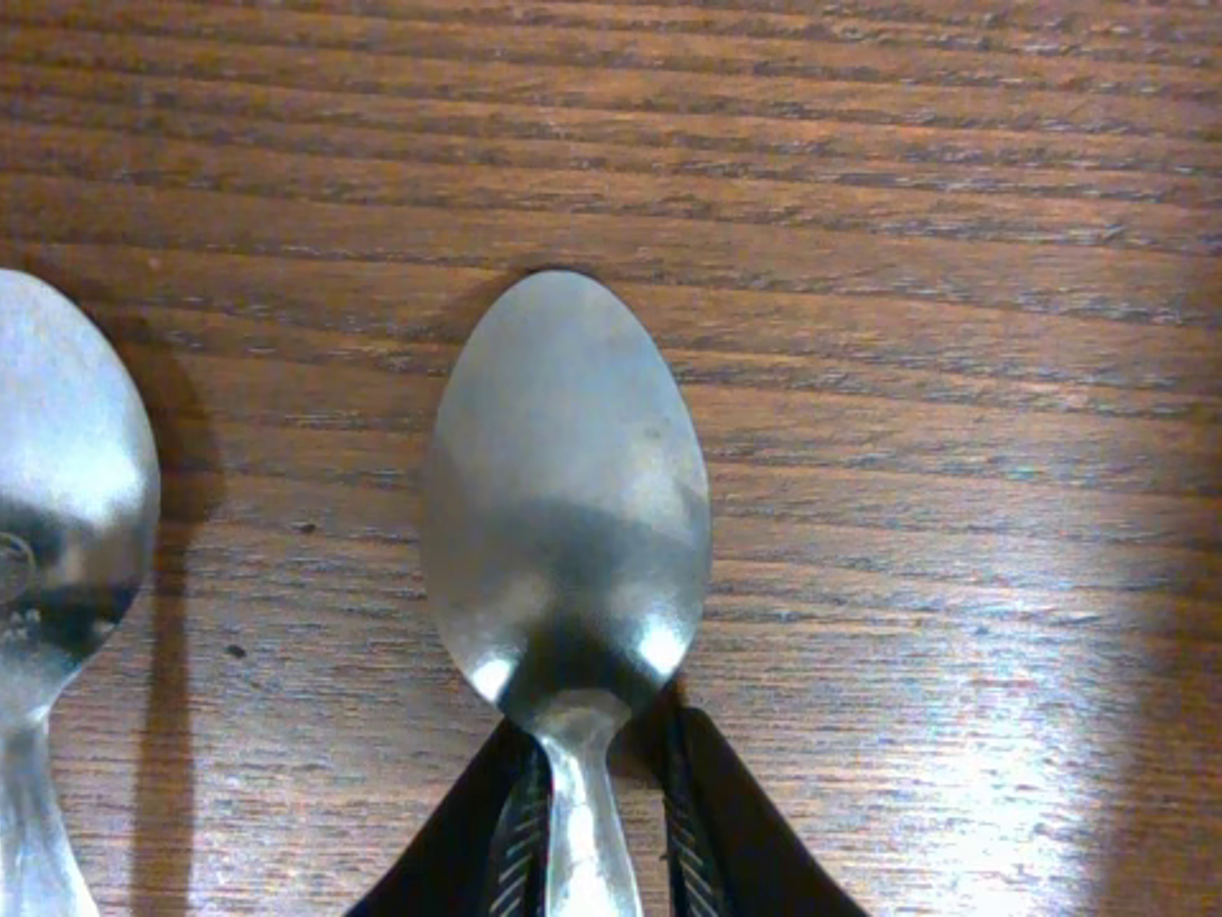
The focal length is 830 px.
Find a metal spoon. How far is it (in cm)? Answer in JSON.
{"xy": [568, 533], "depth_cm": 8.4}
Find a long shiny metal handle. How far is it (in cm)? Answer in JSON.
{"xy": [36, 839], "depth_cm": 8.3}
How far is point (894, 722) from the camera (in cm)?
9.6
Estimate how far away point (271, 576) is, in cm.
9.2
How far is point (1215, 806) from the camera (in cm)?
9.8
